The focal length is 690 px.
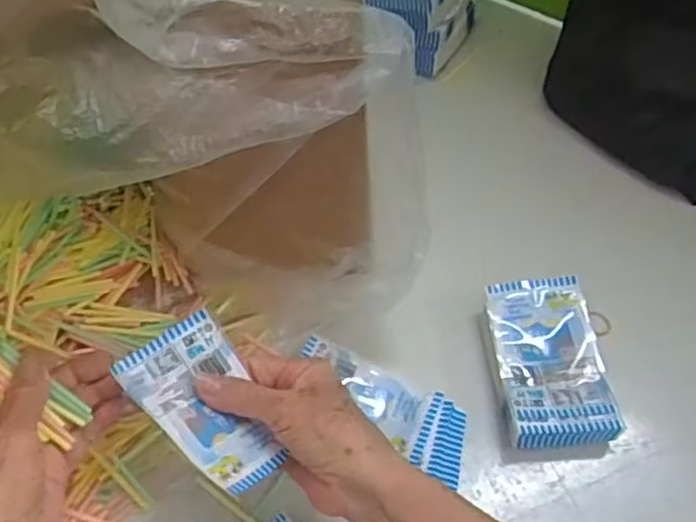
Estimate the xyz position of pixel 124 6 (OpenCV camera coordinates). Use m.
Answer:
(-0.086, -0.098, 0.259)

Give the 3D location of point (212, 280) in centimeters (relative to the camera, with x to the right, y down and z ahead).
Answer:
(-10.3, 1.5, 51.9)

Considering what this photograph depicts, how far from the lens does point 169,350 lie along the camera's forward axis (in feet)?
1.335

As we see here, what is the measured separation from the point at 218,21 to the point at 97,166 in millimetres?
90

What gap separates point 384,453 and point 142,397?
0.141 m

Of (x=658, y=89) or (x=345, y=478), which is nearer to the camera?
(x=345, y=478)

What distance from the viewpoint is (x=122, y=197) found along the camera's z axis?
526 millimetres

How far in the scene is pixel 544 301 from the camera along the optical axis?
508 millimetres

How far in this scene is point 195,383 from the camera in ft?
1.327

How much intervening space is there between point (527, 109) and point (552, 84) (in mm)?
41

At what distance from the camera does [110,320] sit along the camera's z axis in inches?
20.17

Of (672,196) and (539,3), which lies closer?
(672,196)

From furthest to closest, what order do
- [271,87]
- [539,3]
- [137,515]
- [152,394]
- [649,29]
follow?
[539,3] → [649,29] → [137,515] → [152,394] → [271,87]

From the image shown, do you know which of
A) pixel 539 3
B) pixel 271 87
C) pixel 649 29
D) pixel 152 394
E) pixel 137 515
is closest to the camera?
pixel 271 87

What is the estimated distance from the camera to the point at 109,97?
0.312 metres

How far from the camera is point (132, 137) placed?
32.0 centimetres

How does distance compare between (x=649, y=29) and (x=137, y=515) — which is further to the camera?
(x=649, y=29)

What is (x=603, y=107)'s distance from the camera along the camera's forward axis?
1.996 ft

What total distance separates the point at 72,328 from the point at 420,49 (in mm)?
403

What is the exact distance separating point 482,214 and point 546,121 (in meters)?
0.142

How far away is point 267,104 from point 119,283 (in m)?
0.244

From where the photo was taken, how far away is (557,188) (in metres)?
0.692

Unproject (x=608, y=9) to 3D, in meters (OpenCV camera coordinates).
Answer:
(0.213, -0.206, 0.569)
